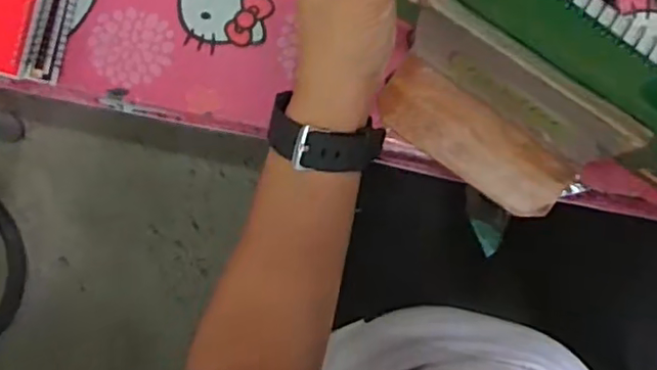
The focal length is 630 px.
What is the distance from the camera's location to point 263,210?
364 millimetres

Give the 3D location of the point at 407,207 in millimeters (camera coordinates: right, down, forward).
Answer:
(71, 21, 568)

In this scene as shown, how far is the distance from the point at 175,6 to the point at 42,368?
4.382ft

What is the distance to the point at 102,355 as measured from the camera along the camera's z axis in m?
1.606

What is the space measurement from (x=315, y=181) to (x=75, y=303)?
4.525 ft

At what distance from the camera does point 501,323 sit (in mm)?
489

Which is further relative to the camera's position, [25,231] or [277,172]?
[25,231]

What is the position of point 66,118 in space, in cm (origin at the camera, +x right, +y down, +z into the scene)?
(-60.1, -15.3, 145.1)

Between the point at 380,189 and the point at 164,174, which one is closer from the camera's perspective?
the point at 380,189

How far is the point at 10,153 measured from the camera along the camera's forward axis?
143.4 cm

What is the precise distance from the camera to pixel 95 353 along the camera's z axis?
160.0cm

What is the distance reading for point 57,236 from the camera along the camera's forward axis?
152.1 centimetres

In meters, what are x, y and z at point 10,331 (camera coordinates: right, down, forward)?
(-0.746, 0.345, 1.488)

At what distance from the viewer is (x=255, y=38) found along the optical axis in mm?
485

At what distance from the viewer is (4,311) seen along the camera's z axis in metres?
1.374

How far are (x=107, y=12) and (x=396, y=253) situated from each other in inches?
12.41

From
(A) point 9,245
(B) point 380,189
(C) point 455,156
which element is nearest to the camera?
(C) point 455,156

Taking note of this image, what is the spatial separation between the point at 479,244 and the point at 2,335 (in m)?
1.253

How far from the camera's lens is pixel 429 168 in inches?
18.55

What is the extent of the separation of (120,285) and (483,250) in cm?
117.2

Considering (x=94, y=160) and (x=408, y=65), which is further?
(x=94, y=160)

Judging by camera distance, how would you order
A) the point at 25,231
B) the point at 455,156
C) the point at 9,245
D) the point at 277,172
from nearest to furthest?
the point at 277,172
the point at 455,156
the point at 9,245
the point at 25,231

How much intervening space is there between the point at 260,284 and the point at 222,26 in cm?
22.2
